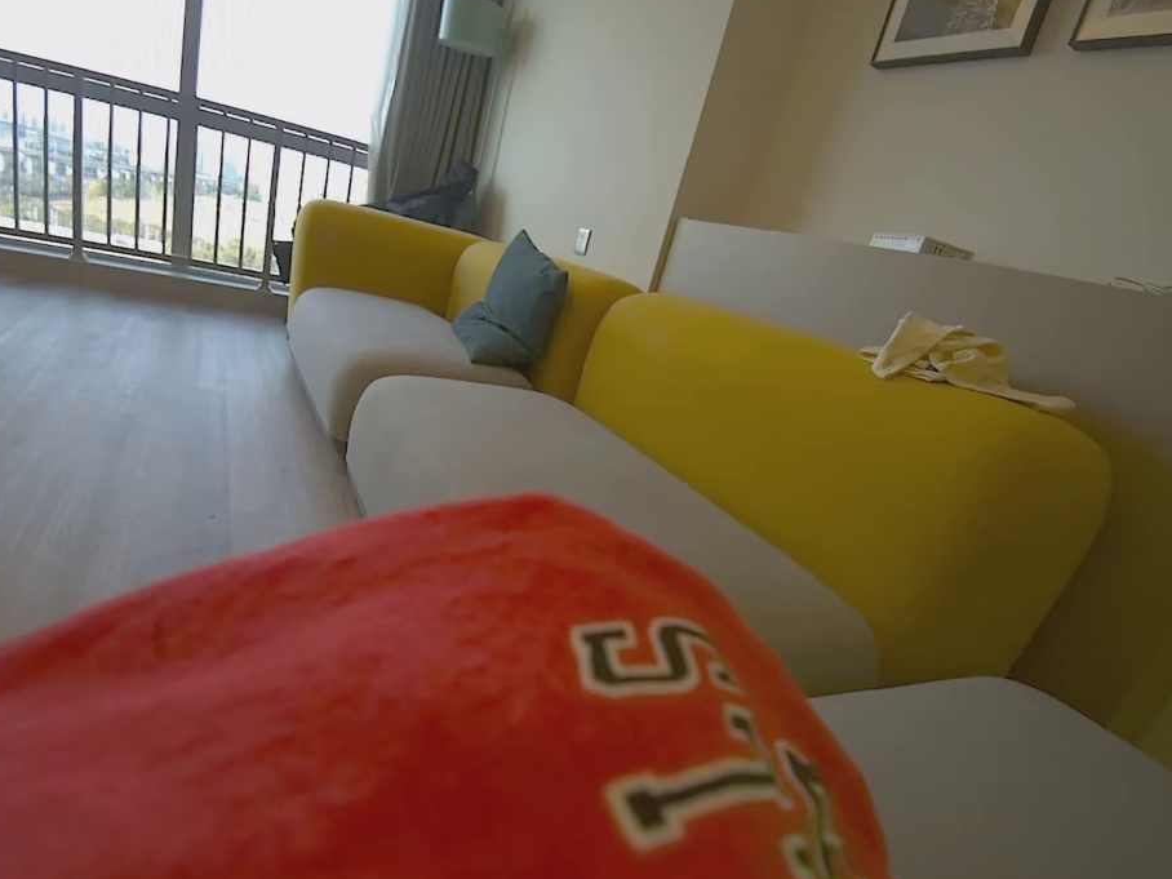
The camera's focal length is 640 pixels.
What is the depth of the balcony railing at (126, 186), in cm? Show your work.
Physical size ≈ 75.1 cm
Endpoints: (112, 252), (149, 85)
Size in the image = √((149 − 112)² + (252 − 85)²) = 171 px
Depth = focal length × physical size ÷ size in the image = 640 × 75.1 ÷ 171 = 281.1 cm
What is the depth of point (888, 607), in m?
0.841
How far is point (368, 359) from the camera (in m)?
1.600
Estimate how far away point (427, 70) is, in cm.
302.7
